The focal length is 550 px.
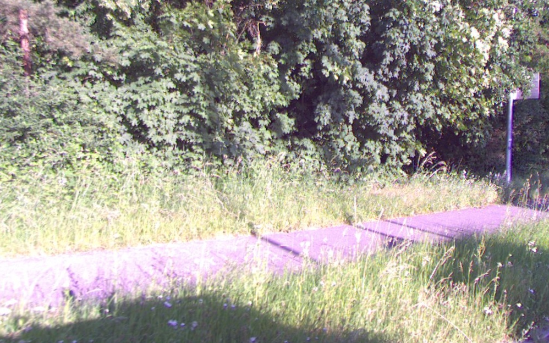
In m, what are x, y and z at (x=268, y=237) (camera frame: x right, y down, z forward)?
(-0.09, 0.93, 8.03)

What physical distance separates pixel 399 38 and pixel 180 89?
470cm

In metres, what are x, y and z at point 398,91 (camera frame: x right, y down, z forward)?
(2.97, -1.85, 13.04)

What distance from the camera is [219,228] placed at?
8.05m

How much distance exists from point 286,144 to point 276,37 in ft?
8.10

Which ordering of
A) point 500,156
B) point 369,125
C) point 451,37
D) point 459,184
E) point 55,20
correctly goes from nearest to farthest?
point 55,20 < point 451,37 < point 369,125 < point 459,184 < point 500,156

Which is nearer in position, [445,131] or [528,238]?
[528,238]

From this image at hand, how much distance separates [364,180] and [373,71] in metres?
2.82

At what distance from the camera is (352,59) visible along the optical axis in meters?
11.9

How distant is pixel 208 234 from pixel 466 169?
1146cm

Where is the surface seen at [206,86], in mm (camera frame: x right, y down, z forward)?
(-1304, -1571, 10379)

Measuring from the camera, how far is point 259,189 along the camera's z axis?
9986 mm

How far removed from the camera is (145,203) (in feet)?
25.1

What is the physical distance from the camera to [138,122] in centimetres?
1091

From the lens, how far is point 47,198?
7.65 meters

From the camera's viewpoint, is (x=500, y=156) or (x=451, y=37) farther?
(x=500, y=156)

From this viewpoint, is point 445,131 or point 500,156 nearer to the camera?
point 445,131

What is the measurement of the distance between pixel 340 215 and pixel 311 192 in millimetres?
886

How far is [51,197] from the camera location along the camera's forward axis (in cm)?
765

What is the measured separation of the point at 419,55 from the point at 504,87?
2961 mm

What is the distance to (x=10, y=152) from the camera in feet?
27.8

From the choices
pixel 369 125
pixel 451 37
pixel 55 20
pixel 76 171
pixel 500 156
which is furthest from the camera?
pixel 500 156

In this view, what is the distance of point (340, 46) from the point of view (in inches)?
507
